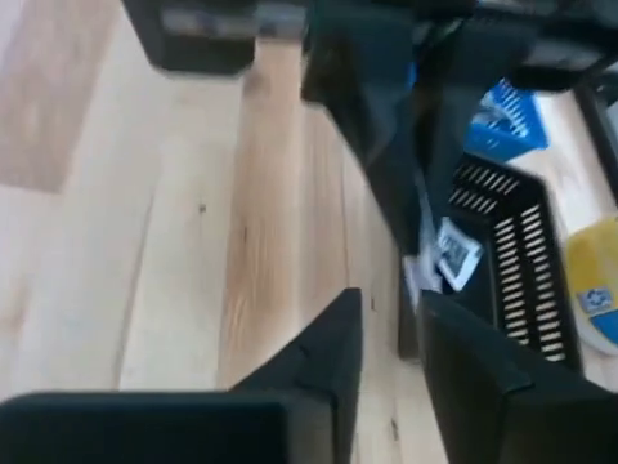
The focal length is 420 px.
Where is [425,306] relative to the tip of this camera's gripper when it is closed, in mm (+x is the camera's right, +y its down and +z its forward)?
(5, -2, -14)

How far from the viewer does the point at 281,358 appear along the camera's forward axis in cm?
6.9

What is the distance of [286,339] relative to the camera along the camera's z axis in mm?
237

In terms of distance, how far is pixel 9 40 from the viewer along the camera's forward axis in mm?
260

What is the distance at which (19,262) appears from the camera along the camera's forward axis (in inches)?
8.31

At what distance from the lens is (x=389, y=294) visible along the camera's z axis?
273 mm

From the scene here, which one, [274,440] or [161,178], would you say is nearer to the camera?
[274,440]

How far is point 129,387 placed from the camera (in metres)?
0.203

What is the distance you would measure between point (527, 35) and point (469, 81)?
0.030 metres

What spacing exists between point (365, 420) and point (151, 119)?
0.726ft

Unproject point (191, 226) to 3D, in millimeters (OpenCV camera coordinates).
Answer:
(-67, -3, 248)

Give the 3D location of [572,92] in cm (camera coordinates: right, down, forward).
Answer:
(33.2, -17.6, 49.4)

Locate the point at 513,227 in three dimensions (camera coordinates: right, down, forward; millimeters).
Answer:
(158, -3, 308)

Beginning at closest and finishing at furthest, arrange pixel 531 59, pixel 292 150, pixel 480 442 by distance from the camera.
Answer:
pixel 480 442
pixel 531 59
pixel 292 150

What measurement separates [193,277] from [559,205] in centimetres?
34.4

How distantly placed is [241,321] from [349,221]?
0.102 metres

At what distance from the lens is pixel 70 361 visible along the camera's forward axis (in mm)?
200

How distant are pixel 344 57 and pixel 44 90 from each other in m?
0.208

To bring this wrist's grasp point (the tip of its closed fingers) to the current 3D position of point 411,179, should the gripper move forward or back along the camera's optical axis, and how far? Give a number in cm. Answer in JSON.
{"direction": "forward", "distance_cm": 2.5}

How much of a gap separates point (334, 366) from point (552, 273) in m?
0.259

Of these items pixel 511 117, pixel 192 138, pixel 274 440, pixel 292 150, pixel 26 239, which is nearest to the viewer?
pixel 274 440

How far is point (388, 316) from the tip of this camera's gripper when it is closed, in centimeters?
16.4

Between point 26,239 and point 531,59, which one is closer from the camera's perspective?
point 531,59

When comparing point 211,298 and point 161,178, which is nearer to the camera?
point 211,298

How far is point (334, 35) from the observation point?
12.3 cm

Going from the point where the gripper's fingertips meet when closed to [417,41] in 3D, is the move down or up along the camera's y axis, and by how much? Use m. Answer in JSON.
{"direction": "up", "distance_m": 0.083}

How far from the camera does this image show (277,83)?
0.321m
